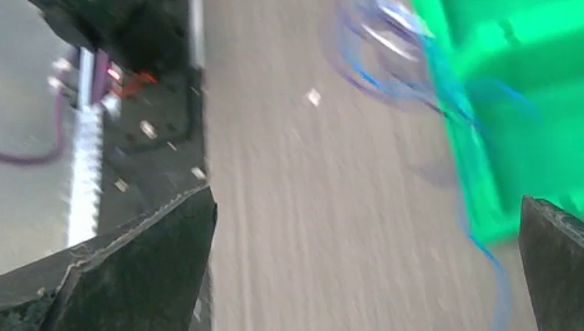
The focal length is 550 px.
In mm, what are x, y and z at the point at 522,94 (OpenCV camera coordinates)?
(173, -53, 393)

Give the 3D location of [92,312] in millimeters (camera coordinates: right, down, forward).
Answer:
(-31, 23, 94)

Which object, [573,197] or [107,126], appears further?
[107,126]

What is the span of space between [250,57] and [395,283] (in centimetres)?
24.1

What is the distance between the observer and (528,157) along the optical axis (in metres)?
0.379

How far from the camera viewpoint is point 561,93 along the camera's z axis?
1.258 ft

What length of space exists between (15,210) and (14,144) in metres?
0.070

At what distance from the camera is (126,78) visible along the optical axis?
527mm

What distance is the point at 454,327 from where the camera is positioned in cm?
36.4

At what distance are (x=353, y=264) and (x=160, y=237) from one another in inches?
11.73

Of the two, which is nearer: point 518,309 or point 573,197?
point 573,197

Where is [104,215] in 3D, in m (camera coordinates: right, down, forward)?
(-0.156, 0.042, 0.497)

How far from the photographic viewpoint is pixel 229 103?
49.4 centimetres

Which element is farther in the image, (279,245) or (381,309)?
(279,245)

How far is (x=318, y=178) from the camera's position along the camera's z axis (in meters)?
0.438

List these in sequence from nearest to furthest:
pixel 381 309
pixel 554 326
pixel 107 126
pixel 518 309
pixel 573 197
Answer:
1. pixel 554 326
2. pixel 573 197
3. pixel 518 309
4. pixel 381 309
5. pixel 107 126

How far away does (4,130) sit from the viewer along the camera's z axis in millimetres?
579

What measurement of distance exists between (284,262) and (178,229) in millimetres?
301

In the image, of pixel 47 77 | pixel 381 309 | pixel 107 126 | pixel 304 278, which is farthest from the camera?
pixel 47 77

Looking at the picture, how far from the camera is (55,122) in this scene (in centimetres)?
55.8

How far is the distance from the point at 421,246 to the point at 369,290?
4.9 cm

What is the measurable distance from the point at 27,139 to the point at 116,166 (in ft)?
0.371

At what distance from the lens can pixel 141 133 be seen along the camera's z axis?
1.661 feet
